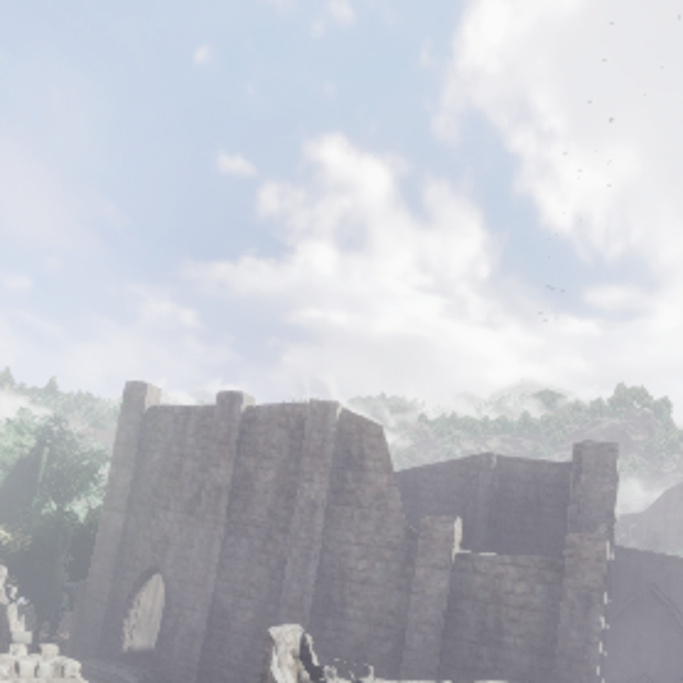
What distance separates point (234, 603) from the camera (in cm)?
3092

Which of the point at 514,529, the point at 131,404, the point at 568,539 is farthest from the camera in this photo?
the point at 514,529

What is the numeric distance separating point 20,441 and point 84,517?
19.2ft

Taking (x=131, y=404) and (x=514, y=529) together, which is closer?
(x=131, y=404)

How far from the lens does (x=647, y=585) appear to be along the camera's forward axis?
35583mm

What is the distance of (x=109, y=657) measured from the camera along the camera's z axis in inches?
1250

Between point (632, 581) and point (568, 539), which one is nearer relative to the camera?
point (568, 539)

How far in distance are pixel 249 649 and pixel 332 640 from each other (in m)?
3.51

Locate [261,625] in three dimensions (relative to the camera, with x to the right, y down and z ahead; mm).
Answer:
(-3313, 11513, 30323)

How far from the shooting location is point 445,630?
2833cm

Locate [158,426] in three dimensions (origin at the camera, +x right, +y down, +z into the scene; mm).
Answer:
(-8464, 4108, 34589)

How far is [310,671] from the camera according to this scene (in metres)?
19.0

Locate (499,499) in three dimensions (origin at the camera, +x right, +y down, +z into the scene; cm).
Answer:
(720, 789, 3843)

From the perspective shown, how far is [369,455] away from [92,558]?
13309 mm

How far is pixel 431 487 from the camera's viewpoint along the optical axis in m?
39.5

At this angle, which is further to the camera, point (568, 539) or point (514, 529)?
point (514, 529)

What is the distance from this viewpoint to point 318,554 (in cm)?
3017

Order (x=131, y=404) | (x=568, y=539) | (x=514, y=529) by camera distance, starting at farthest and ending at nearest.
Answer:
(x=514, y=529)
(x=131, y=404)
(x=568, y=539)

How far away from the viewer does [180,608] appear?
31.5 m

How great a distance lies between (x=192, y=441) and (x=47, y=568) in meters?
9.84

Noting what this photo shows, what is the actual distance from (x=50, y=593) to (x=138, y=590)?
16.0ft

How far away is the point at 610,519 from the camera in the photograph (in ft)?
105

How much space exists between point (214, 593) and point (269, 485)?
496 centimetres
